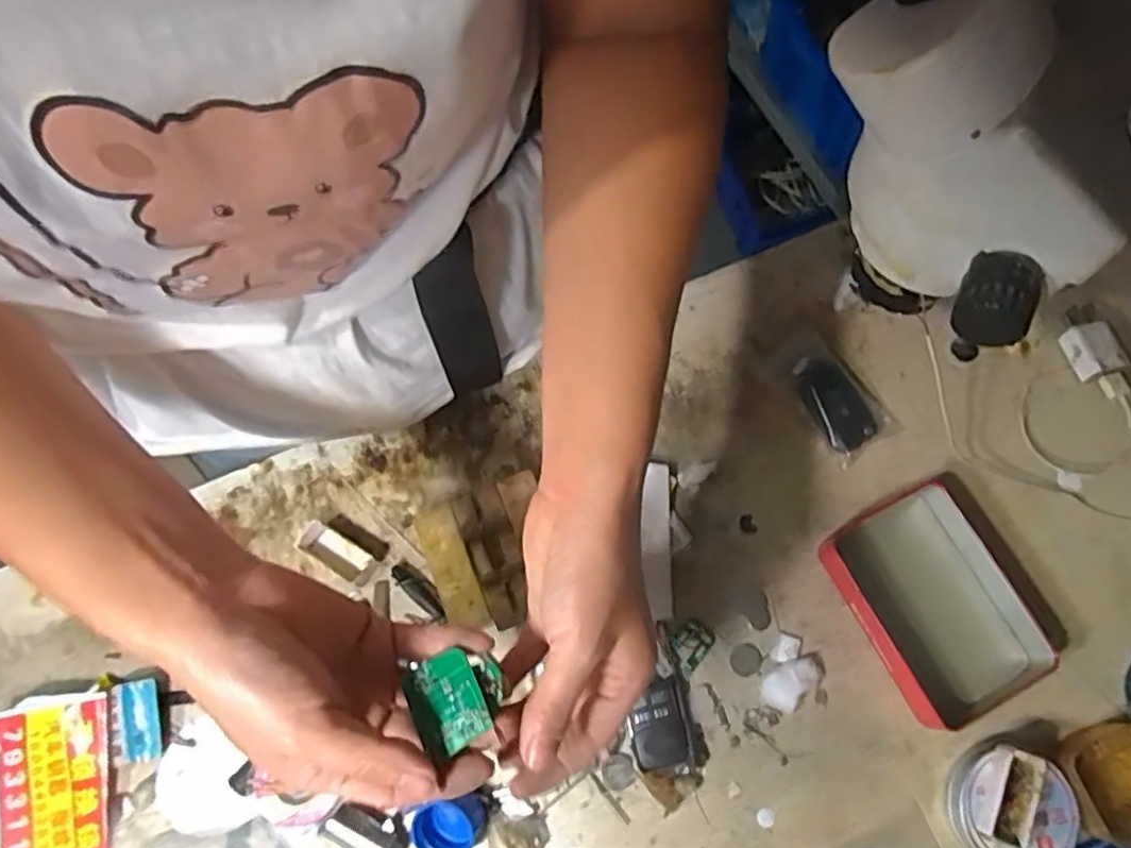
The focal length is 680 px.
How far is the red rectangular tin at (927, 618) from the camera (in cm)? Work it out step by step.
Edge pixels: (881, 500), (1007, 700)
Real span ≈ 14.6 cm
Span in the image = √((1007 - 881)² + (700 - 500)²) = 236 px
Depth = focal length · real span / span in the image = 680 · 14.6 / 236 = 42.1 cm
